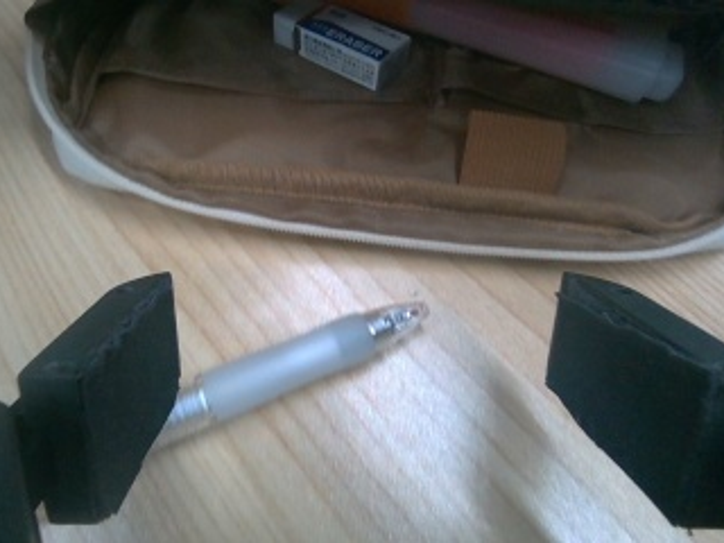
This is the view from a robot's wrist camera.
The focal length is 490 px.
The camera's distance to the point at [252, 453] comes out to 11cm.
The camera sees the point at [145, 313] at a depth of 7cm.
From the lens, the point at [478, 234] is about 13cm away.
Measured from the camera, the eraser at [340, 35] is 15cm away.
Measured from the camera, the pink tube at [546, 46] is 14cm away.
The estimated depth of the point at [476, 378] from the camera is 12cm.
The point at [37, 270] has a depth from the camera of 12cm.
Of the point at [600, 30] and the point at [354, 464], the camera is farther from the point at [600, 30].
